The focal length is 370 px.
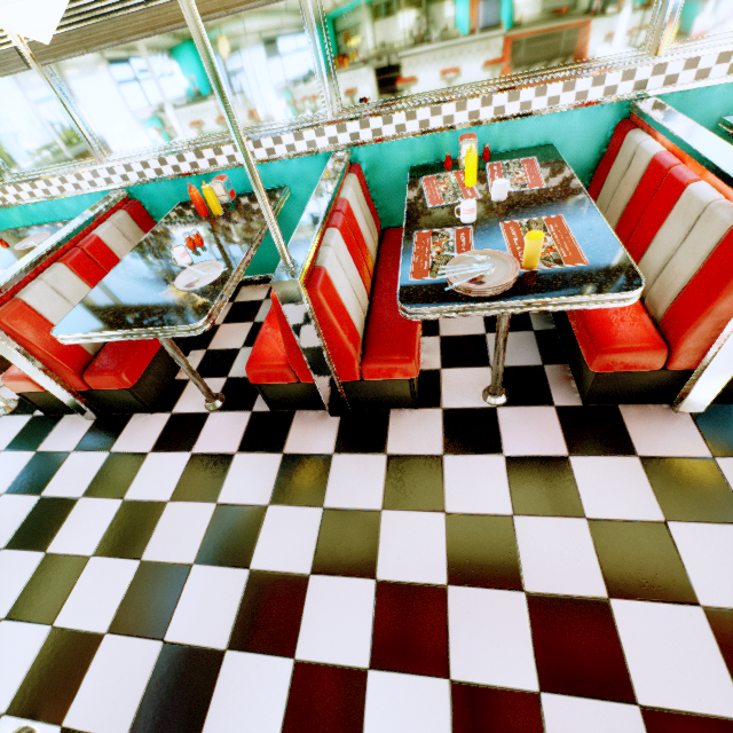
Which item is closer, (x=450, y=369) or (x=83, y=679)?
(x=83, y=679)

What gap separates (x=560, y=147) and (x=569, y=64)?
463 mm

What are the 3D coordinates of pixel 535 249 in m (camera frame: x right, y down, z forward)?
(0.73, -0.51, 1.59)

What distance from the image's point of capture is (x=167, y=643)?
1.74 metres

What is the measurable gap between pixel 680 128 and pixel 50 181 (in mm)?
4606

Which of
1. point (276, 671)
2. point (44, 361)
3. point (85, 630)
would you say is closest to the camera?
point (276, 671)

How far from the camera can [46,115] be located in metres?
2.84

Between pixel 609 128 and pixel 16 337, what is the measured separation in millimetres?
4077

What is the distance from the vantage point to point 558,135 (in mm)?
2535

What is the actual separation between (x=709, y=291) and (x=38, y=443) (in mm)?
4285

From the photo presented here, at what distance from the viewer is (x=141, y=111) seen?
2.75 meters

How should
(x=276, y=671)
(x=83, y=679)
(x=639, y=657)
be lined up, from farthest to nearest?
1. (x=83, y=679)
2. (x=276, y=671)
3. (x=639, y=657)

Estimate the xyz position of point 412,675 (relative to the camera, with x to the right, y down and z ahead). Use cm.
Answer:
(19, 126, 150)

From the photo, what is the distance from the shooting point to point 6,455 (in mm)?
2791

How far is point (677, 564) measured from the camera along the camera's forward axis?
158 centimetres

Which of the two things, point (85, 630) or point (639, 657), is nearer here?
point (639, 657)

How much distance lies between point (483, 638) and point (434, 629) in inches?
8.0

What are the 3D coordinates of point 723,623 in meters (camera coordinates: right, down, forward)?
(1.39, 1.00, 1.43)

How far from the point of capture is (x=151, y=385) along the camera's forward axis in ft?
9.15

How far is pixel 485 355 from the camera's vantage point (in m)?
2.58

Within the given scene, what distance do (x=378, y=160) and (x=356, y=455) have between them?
2178 millimetres

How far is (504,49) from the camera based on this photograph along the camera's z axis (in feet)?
7.43

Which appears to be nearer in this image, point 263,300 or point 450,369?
point 450,369
